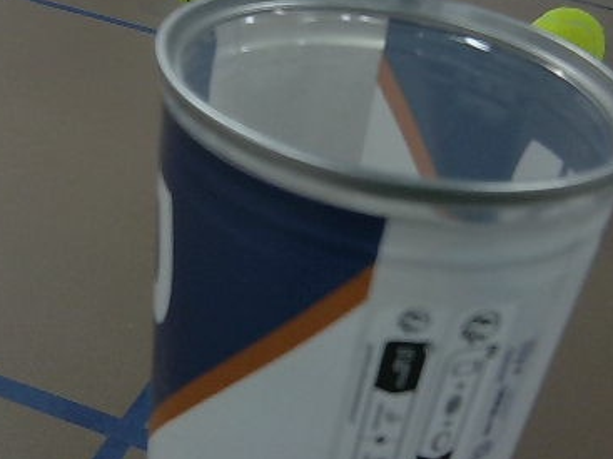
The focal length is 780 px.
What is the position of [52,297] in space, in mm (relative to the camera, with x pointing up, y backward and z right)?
(-33, -380, -124)

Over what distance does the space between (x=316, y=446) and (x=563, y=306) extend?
0.04 metres

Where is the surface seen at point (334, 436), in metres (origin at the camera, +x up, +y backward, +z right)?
(-0.032, -0.120, 0.004)

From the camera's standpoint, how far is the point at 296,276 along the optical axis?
107mm

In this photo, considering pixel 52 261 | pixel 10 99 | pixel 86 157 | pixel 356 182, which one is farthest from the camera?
pixel 10 99

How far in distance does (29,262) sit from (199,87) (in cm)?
29.5

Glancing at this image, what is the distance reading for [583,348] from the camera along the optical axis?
0.41 meters

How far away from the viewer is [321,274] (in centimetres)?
10.5

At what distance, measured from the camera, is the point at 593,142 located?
5.02 inches

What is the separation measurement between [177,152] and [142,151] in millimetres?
405

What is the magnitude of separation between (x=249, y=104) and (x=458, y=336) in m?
0.07

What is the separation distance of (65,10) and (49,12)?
1.6 cm

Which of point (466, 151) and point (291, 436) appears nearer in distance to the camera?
point (291, 436)

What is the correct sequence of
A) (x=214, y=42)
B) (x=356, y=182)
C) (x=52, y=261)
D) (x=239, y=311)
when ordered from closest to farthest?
(x=356, y=182), (x=239, y=311), (x=214, y=42), (x=52, y=261)

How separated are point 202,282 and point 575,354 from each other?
0.33 meters

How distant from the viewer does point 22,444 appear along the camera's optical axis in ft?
1.01

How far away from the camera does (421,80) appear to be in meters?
0.16

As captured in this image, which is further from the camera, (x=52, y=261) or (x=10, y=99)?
(x=10, y=99)

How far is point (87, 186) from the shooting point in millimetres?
464

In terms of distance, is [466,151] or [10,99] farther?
[10,99]

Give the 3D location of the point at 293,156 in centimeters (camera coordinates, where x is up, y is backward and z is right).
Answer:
(0.9, -9.6, -0.2)

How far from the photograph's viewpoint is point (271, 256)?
107 mm

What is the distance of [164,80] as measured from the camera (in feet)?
0.36
